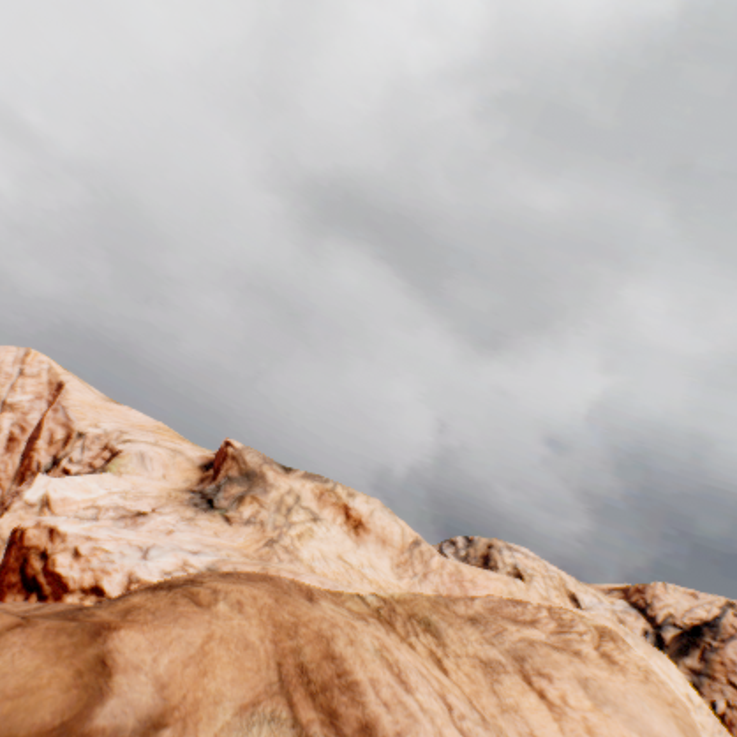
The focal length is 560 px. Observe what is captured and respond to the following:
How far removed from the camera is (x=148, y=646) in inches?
201

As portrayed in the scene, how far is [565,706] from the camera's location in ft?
27.8

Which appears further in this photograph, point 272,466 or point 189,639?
point 272,466

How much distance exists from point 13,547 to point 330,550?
1740 centimetres

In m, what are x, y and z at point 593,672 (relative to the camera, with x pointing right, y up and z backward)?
(3.53, -4.91, -9.64)

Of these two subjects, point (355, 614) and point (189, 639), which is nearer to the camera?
point (189, 639)

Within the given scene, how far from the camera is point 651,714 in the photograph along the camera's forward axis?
905 centimetres

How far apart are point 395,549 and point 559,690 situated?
99.9ft

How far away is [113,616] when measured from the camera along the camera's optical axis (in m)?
6.08

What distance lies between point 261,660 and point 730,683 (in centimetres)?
9612

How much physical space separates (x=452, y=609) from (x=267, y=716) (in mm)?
6422

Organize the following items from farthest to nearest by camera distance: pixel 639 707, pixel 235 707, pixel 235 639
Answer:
1. pixel 639 707
2. pixel 235 639
3. pixel 235 707

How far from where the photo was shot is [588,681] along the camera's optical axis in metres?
9.18

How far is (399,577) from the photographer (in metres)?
37.1

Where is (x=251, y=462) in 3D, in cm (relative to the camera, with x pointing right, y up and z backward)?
(-839, -662, -3871)

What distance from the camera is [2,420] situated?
138 feet

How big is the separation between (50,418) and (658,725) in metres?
42.1

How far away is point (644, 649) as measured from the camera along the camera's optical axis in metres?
35.1

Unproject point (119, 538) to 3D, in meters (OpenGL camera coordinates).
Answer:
(-11.54, -7.83, -24.91)

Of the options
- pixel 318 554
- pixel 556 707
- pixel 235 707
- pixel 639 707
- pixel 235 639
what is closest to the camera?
pixel 235 707

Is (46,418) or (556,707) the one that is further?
(46,418)

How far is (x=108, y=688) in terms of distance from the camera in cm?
443

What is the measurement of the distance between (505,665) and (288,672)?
4.52 metres
